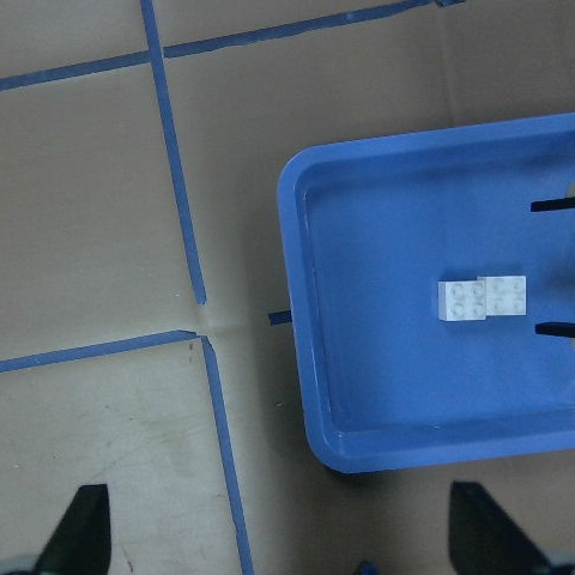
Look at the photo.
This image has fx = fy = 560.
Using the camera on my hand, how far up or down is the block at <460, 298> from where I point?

1.7 cm up

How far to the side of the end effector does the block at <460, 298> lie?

16.5 cm to the right

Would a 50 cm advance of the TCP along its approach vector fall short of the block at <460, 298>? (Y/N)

N

